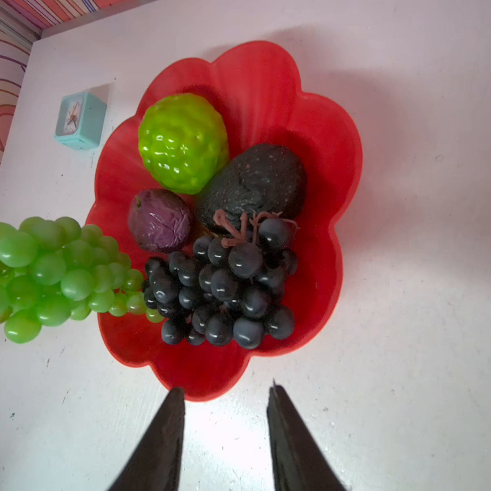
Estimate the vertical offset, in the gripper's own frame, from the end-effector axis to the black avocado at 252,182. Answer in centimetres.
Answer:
up: 3.9
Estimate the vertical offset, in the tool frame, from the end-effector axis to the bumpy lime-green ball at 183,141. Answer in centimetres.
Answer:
up: 5.9
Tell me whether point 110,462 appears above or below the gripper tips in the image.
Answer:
Below.
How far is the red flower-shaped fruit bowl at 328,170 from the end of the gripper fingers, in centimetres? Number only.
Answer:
14.5
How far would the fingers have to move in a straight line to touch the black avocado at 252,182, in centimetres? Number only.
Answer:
13.3
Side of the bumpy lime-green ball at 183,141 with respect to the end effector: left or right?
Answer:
left
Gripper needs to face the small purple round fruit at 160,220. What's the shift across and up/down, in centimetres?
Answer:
left: 6.1, then up: 0.1
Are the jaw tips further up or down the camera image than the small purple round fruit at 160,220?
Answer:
Down.
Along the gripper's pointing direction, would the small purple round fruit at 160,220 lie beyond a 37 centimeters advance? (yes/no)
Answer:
No.
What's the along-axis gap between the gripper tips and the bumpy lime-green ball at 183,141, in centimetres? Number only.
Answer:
16.1
